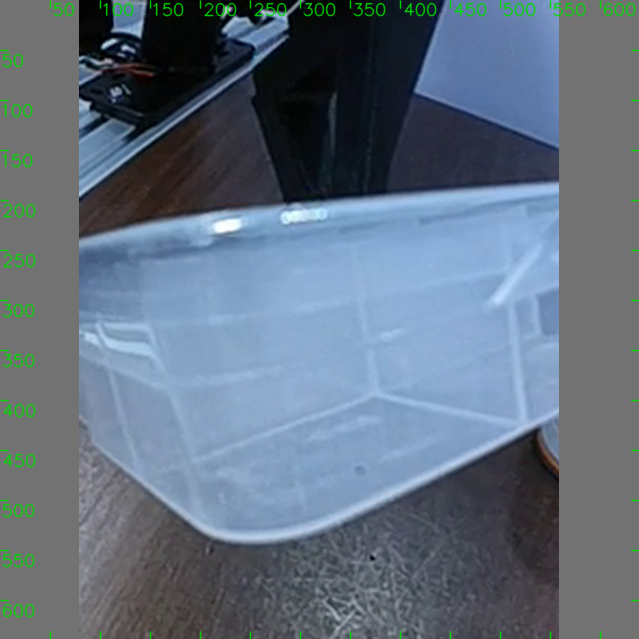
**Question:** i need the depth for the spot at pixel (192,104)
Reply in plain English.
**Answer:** Around 546 mm.

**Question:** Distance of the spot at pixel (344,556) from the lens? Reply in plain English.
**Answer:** Maybe 283 mm.

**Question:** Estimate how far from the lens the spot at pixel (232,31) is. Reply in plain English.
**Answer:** The depth is 665 mm.

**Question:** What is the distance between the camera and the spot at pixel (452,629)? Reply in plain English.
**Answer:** That's 266 mm.

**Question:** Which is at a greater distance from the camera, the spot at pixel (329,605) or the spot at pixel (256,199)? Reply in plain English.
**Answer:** the spot at pixel (256,199)

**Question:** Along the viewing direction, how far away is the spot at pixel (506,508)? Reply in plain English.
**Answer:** About 318 mm from the camera.

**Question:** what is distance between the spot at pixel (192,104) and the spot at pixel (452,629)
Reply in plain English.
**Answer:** Just about 428 mm.

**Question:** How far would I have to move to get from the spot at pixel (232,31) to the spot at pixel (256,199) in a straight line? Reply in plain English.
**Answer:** The distance is about 286 mm.

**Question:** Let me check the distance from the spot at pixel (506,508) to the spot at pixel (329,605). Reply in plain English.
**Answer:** Approximately 100 mm.

